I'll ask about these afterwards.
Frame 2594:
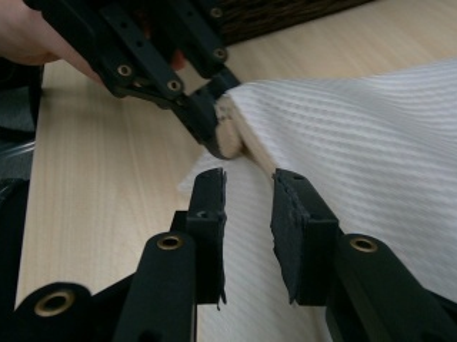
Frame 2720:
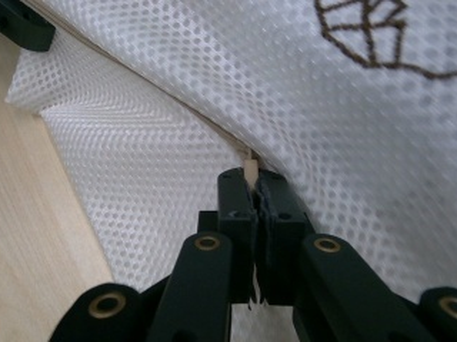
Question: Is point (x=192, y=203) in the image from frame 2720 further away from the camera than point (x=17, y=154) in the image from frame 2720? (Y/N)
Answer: N

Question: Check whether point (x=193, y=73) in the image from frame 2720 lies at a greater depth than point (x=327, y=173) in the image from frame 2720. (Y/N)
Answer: Y

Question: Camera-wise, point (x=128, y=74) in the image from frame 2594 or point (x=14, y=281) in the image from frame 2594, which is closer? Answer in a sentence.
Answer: Of point (x=128, y=74) in the image from frame 2594 and point (x=14, y=281) in the image from frame 2594, the lower depth value goes to point (x=128, y=74) in the image from frame 2594.

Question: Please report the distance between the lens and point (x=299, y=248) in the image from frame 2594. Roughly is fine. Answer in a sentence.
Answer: Seen from the camera, point (x=299, y=248) in the image from frame 2594 lies at a depth of 0.07 m.

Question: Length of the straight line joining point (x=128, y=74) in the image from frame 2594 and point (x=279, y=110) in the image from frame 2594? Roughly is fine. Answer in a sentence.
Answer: Measured point to point, point (x=128, y=74) in the image from frame 2594 and point (x=279, y=110) in the image from frame 2594 are 0.07 m apart.

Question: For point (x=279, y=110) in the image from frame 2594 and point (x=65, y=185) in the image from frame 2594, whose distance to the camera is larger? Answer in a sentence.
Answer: Between point (x=279, y=110) in the image from frame 2594 and point (x=65, y=185) in the image from frame 2594, the one lying at greater depth is point (x=65, y=185) in the image from frame 2594.

